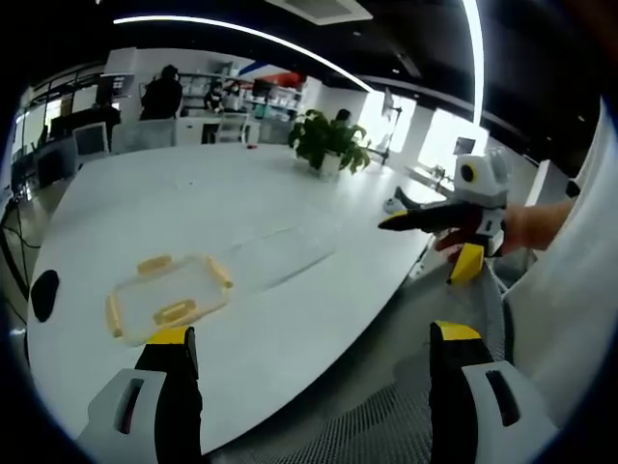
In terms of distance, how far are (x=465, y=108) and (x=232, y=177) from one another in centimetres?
554.1

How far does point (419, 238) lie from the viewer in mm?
627

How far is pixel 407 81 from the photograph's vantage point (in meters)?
3.632

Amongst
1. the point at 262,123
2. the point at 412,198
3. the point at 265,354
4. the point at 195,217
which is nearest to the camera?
the point at 265,354

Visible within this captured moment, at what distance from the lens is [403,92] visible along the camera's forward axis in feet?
14.138

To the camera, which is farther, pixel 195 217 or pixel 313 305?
pixel 195 217

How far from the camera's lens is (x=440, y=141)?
13.835 ft

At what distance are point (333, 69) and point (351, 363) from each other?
609.8 centimetres

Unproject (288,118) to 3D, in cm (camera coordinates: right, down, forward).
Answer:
(-74.1, -326.1, 519.6)

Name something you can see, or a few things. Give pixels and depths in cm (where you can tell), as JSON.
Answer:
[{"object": "broad white table", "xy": [289, 223], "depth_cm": 48.3}, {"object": "clear food container", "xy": [171, 295]}, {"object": "potted plant", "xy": [331, 143], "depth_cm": 79.2}]

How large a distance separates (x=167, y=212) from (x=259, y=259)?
25.8 cm

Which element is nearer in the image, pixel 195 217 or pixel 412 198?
pixel 195 217

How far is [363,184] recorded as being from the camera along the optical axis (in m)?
0.998

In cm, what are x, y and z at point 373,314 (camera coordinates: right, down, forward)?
(9.7, 13.4, 30.9)

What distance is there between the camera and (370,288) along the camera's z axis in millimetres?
363

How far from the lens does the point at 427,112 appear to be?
13.841ft

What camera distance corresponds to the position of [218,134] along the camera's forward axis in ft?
8.078

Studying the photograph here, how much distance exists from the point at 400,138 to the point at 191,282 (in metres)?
5.910
